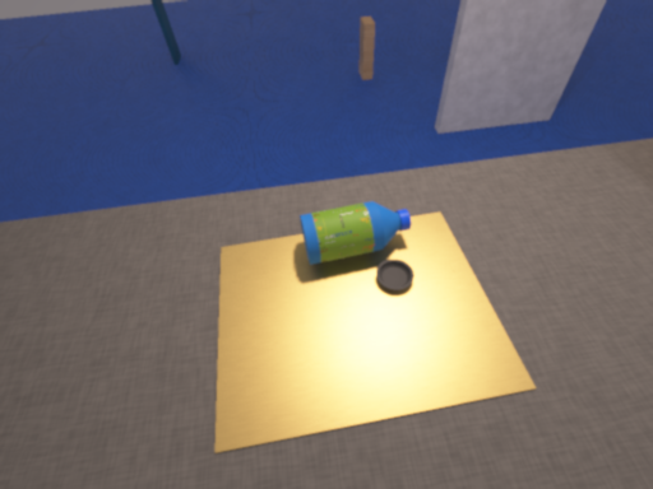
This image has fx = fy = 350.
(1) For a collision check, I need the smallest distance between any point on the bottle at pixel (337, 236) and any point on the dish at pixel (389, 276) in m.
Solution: 0.016
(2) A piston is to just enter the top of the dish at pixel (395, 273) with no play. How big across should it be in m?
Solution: 0.043
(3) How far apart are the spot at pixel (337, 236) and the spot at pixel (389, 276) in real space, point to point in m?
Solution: 0.093
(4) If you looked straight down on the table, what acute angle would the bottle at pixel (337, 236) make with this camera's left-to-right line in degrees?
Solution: 13
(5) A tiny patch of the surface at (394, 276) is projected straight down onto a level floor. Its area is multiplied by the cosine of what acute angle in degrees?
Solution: 0
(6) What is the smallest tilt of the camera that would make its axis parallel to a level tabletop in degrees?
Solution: 50
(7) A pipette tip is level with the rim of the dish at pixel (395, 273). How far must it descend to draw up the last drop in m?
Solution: 0.008
